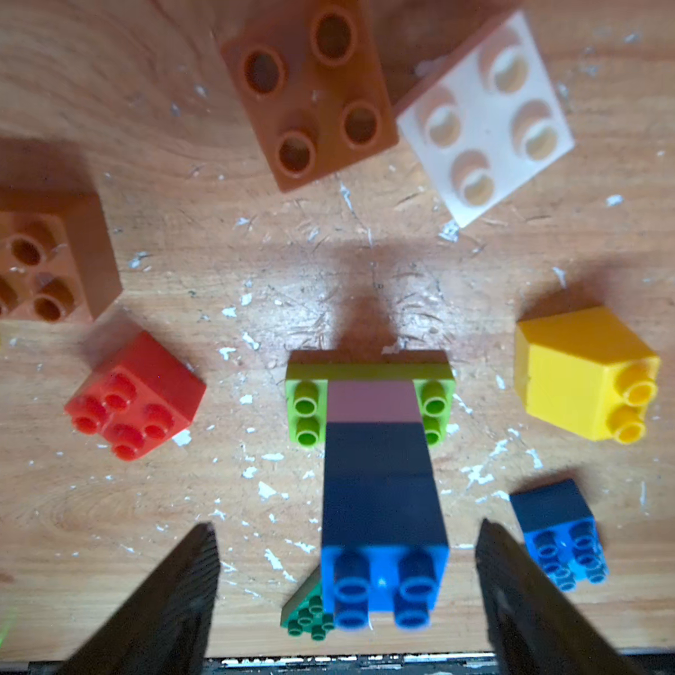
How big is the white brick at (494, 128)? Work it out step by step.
Actual size ≈ 3.2 cm
Edges: (454, 62), (527, 181)
Size in pixels = √((527 − 454)² + (181 − 62)²) = 140 px
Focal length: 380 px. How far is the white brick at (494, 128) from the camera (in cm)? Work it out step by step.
Distance = focal length × actual size ÷ size in pixels = 380 × 3.2 ÷ 140 = 8.7 cm
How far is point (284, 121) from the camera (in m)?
0.088
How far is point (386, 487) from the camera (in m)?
0.105
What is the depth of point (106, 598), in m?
0.240
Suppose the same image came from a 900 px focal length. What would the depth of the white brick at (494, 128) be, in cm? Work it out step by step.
Distance = focal length × actual size ÷ size in pixels = 900 × 3.2 ÷ 140 = 20.6 cm
